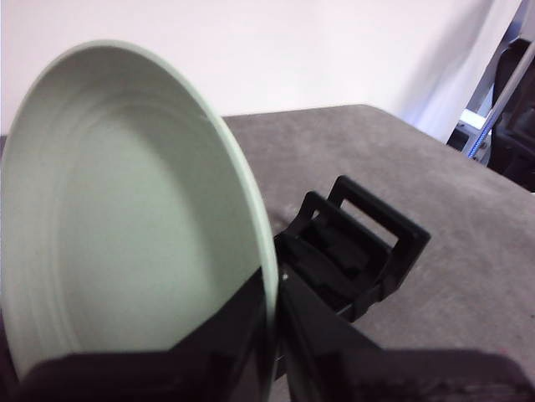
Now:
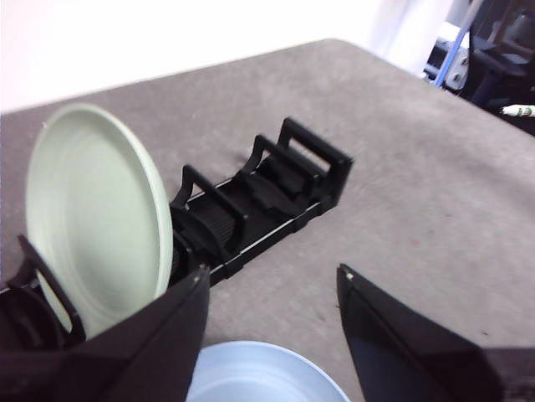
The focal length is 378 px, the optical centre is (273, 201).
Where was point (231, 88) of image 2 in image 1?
[264, 139]
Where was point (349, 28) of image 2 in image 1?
[382, 97]
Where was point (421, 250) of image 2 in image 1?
hidden
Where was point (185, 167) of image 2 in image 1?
hidden
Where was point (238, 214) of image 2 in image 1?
hidden
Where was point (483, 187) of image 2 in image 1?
out of view
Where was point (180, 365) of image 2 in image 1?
on the gripper
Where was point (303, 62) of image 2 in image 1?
[339, 123]
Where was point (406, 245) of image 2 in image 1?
hidden
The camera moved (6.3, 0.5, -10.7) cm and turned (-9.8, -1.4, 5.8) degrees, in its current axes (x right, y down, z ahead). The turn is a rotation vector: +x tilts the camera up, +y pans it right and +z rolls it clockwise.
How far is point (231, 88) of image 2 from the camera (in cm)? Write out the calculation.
Match in image 1: (264, 139)
Lens distortion: small
With the camera's turn undone = (264, 139) rotated by (9.8, 1.4, -5.8) degrees = (263, 71)
Disparity in x = 263 − 231 = 32 px
Pixels from centre = 263 − 273 = -10 px
Depth = (focal length × move right − pixels from centre × move ahead) / disparity = (378 × 6.3 − (-10) × (-10.7)) / 32 = (2381.4 − 107) / 32 = 2274.4 / 32 = 71.1 cm
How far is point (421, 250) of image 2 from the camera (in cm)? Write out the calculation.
Match in image 1: hidden, so can't triangulate
Depth ≈ 48.7 cm
